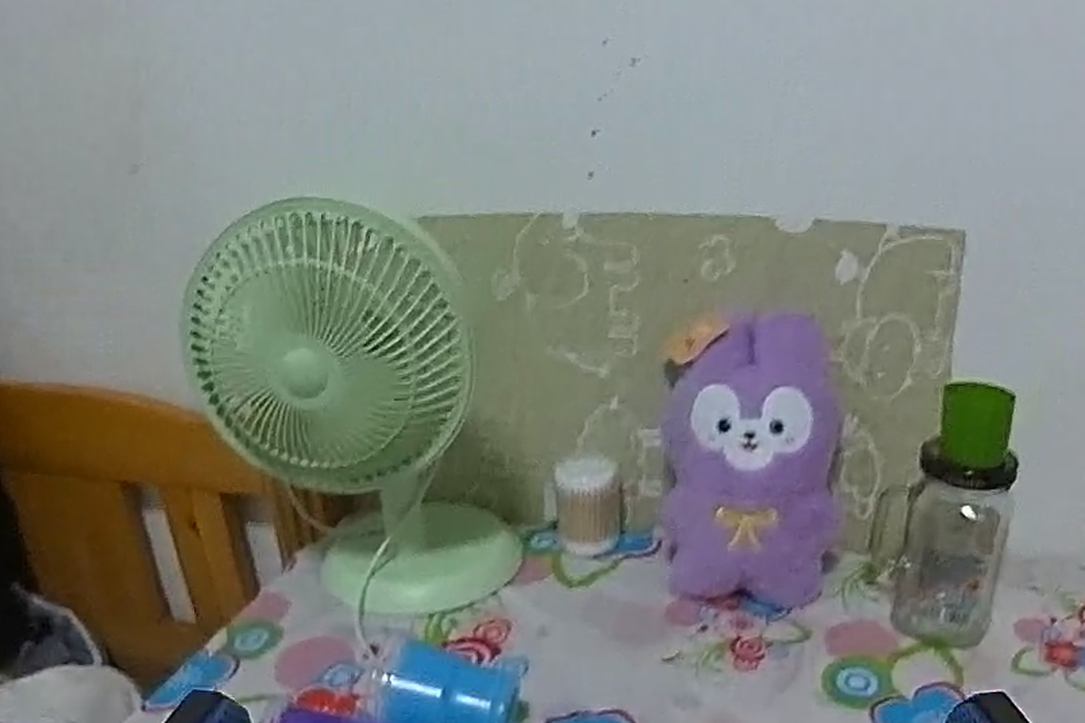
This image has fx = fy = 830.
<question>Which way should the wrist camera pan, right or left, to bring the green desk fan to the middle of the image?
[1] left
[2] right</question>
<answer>[1]</answer>
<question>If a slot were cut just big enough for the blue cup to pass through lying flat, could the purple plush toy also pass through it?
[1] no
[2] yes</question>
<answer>[1]</answer>
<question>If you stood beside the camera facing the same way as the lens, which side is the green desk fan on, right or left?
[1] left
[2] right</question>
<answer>[1]</answer>
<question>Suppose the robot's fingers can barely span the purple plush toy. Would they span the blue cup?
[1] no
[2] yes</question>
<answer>[2]</answer>
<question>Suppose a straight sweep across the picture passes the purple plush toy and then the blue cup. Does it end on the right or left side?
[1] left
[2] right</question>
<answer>[1]</answer>
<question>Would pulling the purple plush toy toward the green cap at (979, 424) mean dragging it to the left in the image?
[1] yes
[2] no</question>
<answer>[2]</answer>
